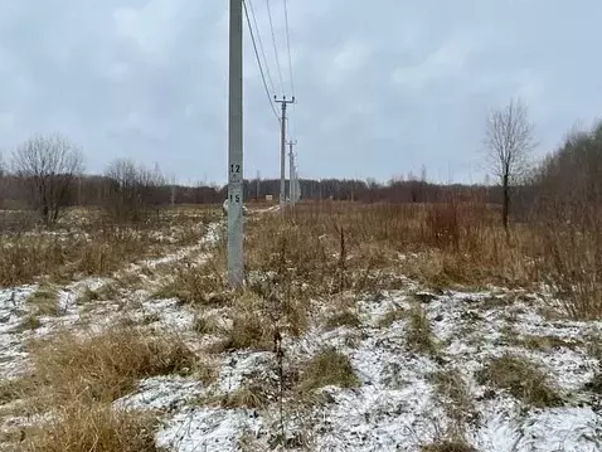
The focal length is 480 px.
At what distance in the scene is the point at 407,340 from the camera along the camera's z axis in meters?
4.60

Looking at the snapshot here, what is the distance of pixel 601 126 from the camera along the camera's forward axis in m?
35.3

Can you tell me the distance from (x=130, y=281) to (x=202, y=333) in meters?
3.73

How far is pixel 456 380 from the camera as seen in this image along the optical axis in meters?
3.62

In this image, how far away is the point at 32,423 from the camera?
3.10 m

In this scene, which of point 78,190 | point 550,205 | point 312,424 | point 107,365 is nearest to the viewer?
point 312,424

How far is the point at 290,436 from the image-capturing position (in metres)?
2.91

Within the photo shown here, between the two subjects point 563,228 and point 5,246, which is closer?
point 563,228

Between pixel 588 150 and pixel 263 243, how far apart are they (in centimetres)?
2656

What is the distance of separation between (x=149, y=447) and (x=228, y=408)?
2.64ft

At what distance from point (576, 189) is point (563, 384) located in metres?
7.74

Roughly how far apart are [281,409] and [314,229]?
10.3 m

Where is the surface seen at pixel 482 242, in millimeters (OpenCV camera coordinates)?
(3222, 267, 8346)

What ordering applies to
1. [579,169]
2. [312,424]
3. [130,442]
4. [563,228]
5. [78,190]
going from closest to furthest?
[130,442] < [312,424] < [563,228] < [579,169] < [78,190]

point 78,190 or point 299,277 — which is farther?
point 78,190

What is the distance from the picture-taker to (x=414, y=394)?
344 cm

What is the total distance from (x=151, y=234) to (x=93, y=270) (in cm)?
650

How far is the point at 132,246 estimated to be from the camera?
1318cm

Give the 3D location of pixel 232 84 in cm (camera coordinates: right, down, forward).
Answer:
(-95, -199, 661)

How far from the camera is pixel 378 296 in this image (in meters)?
6.42

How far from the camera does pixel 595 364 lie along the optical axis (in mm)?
3762

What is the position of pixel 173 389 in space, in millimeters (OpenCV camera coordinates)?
(-962, 1229, 3718)

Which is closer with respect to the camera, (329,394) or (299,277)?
(329,394)
